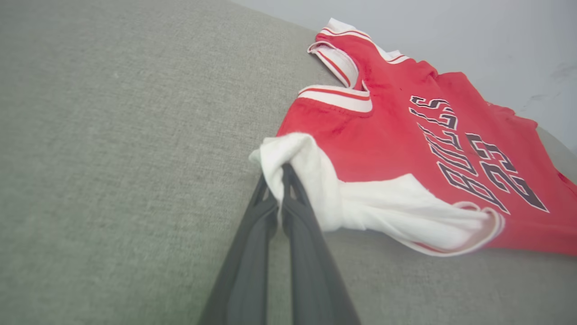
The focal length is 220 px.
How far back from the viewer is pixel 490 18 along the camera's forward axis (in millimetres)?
477

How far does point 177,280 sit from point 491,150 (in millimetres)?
342

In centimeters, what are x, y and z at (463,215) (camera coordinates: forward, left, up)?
(12.3, -10.0, -3.4)

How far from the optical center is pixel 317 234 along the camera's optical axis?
6.8cm

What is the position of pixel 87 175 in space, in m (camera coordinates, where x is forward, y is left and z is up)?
(0.119, 0.112, -0.011)

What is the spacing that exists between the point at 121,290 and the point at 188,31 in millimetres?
237

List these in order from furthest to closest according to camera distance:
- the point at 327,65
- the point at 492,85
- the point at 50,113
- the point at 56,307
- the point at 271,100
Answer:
the point at 492,85
the point at 327,65
the point at 271,100
the point at 50,113
the point at 56,307

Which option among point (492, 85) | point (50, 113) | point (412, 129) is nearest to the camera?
point (50, 113)

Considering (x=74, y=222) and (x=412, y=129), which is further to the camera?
(x=412, y=129)

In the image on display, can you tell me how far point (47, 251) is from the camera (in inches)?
3.80

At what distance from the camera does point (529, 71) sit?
0.560 m

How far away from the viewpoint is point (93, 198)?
114 mm

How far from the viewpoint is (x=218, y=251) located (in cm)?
11.9

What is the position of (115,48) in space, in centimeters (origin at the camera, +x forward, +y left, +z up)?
(18.5, 14.9, 9.2)

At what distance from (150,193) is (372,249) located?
5.63 inches

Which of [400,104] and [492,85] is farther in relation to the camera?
[492,85]

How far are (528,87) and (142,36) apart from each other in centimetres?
91.4

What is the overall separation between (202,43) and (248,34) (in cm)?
6.4

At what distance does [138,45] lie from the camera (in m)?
0.195

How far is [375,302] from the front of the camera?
13.2 cm

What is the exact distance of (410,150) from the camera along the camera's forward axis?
0.207 m

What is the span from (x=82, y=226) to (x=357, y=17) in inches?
22.91

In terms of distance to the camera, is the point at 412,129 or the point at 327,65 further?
the point at 327,65
